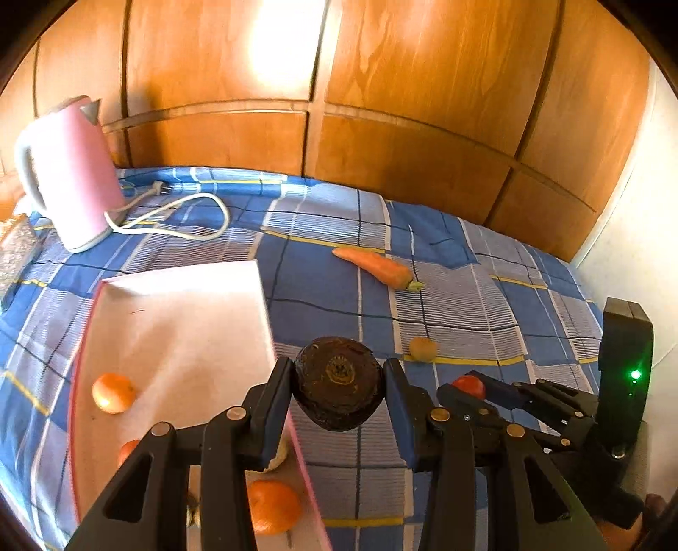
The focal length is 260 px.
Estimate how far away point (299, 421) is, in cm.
18.5
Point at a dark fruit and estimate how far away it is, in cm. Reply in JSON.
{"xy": [337, 381], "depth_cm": 10.2}
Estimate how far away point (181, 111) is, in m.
0.307
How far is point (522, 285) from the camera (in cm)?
36.4
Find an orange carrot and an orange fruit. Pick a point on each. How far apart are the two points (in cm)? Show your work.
Orange carrot: pixel (387, 270), depth ≈ 29.7 cm
Orange fruit: pixel (274, 502), depth ≈ 11.6 cm
Gap in the image plane ≈ 18.0 cm
Depth gap = 29.7 - 11.6 = 18.1 cm
Straight-line distance = sqrt(gap in the image plane^2 + depth gap^2) = sqrt(18.0^2 + 18.1^2) = 25.5 cm
